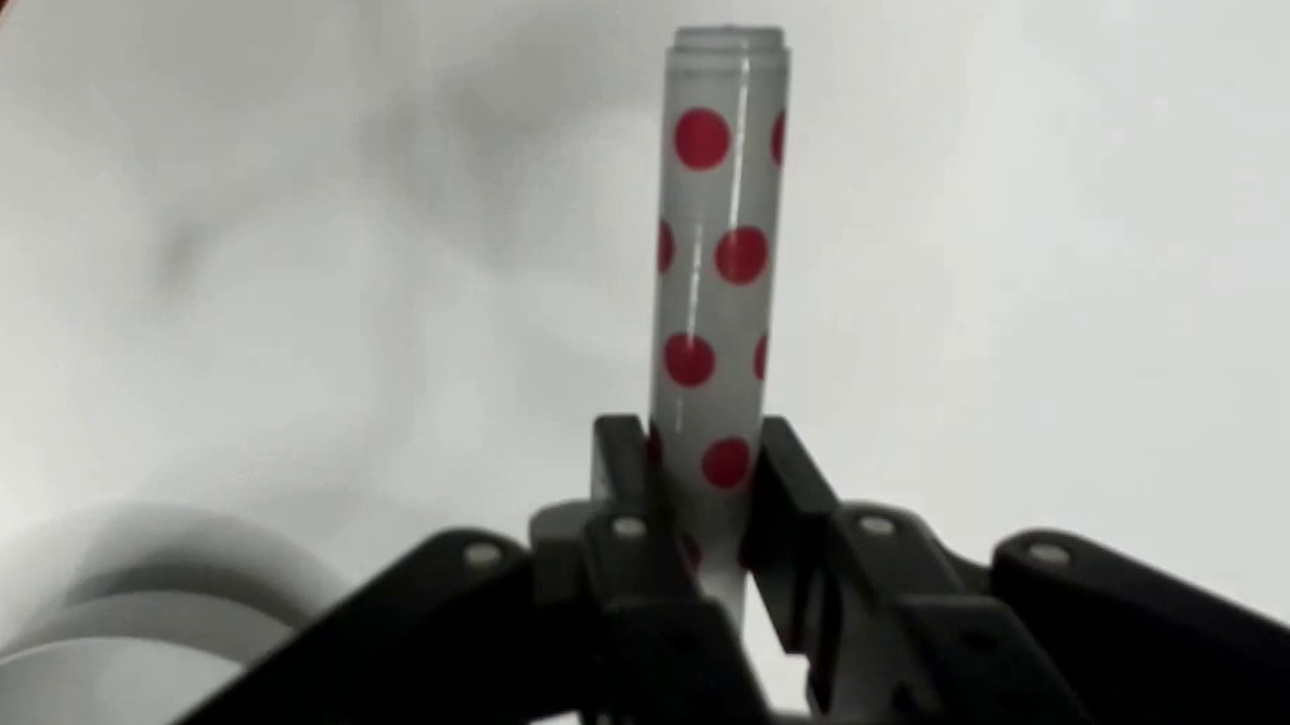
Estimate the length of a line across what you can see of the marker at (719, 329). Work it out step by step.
Actual span: about 1.6 cm
Opposite edges: (654, 325), (769, 333)
Span in pixels = sqrt((769 - 654)^2 + (333 - 325)^2) = 115 px
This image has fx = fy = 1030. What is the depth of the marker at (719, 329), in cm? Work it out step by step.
Distance from the camera = focal length * actual span / span in pixels = 1030 * 1.6 / 115 = 14.3 cm
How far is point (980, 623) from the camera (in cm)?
10.0
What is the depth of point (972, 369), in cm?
36.2
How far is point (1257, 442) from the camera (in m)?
0.370
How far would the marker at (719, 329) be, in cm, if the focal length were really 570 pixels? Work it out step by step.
Distance from the camera = focal length * actual span / span in pixels = 570 * 1.6 / 115 = 7.9 cm
